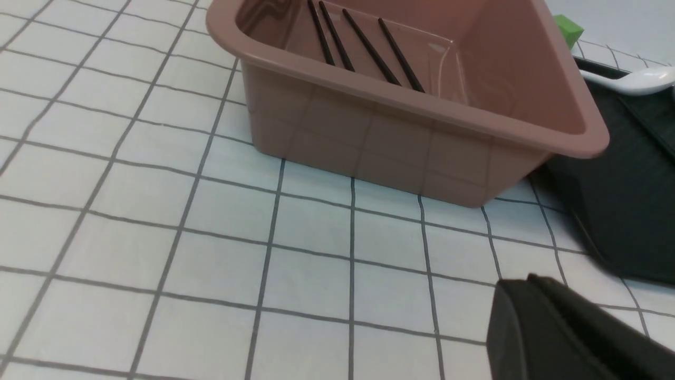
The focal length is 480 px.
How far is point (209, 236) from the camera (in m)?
0.25
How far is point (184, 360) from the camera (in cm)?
20.7
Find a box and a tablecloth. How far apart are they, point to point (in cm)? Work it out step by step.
Box: pixel (401, 138), depth ~ 26.8 cm
Tablecloth: pixel (158, 210), depth ~ 25.5 cm
Offset across the image ~ 13.7 cm
Depth offset = 26.8 - 25.5 = 1.3 cm
Distance = sqrt(offset across the image**2 + depth offset**2) = sqrt(13.7**2 + 1.3**2) = 13.8 cm
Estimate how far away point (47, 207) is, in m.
0.24
